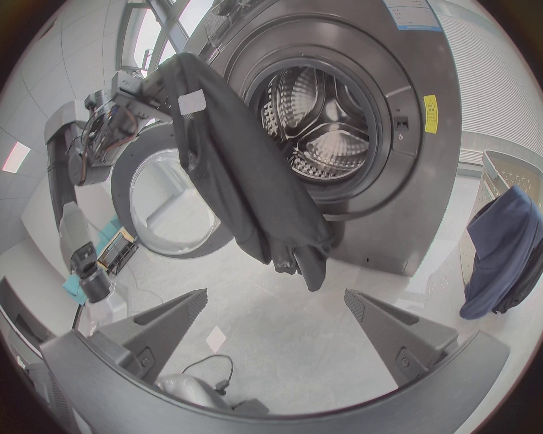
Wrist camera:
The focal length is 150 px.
In this picture, how far from the camera is the small white scrap at <217, 339>?
Answer: about 18.9 inches
What's the depth to point <400, 205>?
Answer: about 9.4 inches
Please give distance of the small white scrap at <217, 339> from point <370, 291>.
Answer: about 24.5 inches
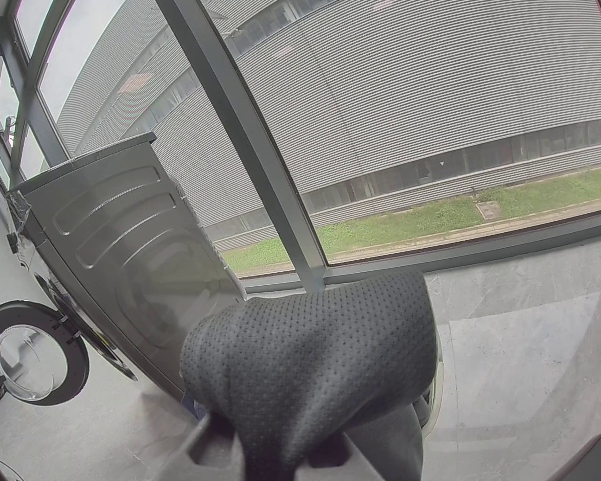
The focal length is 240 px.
In this picture, how far from the camera is the washing machine at <122, 255>?
Answer: about 17.4 inches
What's the depth to point <336, 243>?
Answer: about 41.9 inches
Please give distance of point <70, 343> from the washing machine at <122, 255>.
Answer: about 22.4 inches
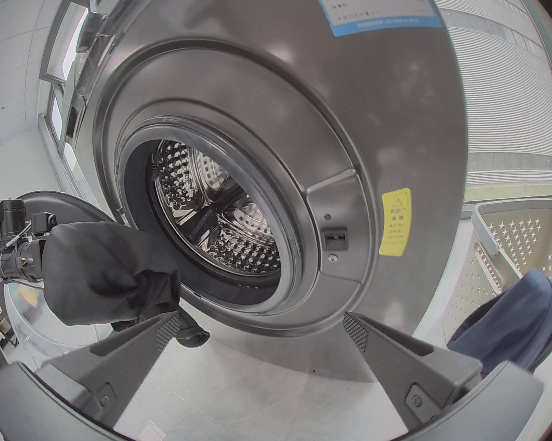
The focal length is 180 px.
In this picture, how far from the camera is point <260, 156>?
Answer: about 5.3 inches
What's the depth to point <196, 370>?
Answer: about 17.6 inches
Please give distance of point <260, 156> from point <324, 139>.
Answer: about 2.0 inches
